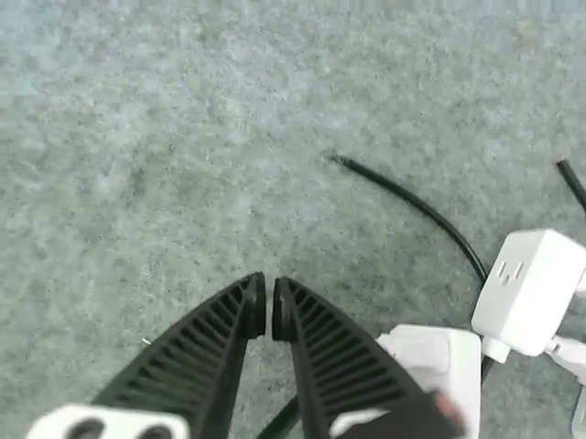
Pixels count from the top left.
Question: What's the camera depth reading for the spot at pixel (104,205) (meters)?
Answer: Approximately 0.172 meters

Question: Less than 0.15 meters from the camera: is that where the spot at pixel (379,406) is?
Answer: Yes

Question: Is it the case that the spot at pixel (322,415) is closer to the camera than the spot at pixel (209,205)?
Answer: Yes

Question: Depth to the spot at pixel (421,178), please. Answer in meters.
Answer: Approximately 0.197 meters

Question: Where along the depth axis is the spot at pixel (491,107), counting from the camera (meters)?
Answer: Approximately 0.213 meters

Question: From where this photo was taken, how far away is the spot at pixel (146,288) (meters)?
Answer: Approximately 0.166 meters

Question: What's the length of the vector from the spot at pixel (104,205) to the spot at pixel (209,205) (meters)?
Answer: Approximately 0.042 meters

